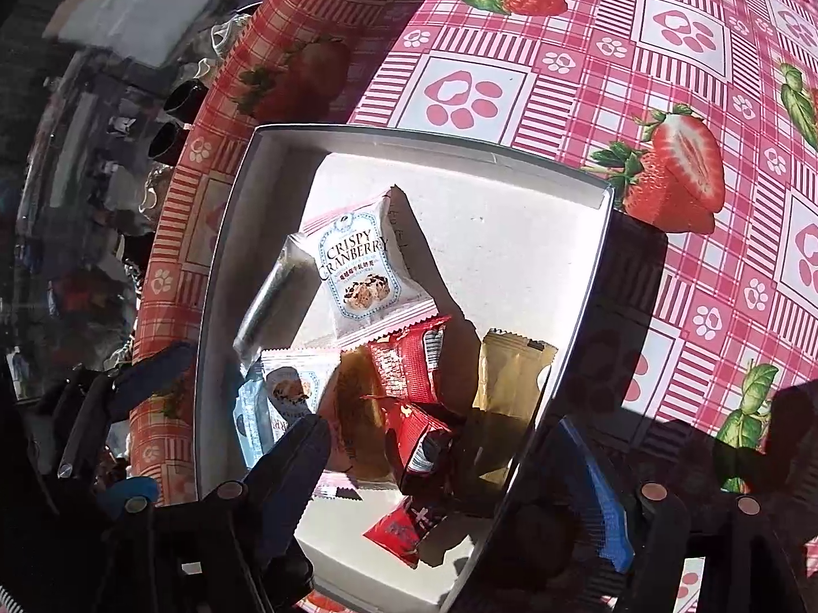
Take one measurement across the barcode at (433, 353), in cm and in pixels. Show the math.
Physical size ≈ 1.9 cm
Edges: (433, 330), (433, 369)
Apparent size = 369 - 330 = 39 px
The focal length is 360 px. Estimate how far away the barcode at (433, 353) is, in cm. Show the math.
Distance = focal length · physical size / apparent size = 360 · 1.9 / 39 = 17.5 cm
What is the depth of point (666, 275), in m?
0.160
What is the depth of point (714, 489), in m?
0.154
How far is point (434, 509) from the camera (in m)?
0.173
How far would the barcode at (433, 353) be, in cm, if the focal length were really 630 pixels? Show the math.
Distance = focal length · physical size / apparent size = 630 · 1.9 / 39 = 30.7 cm
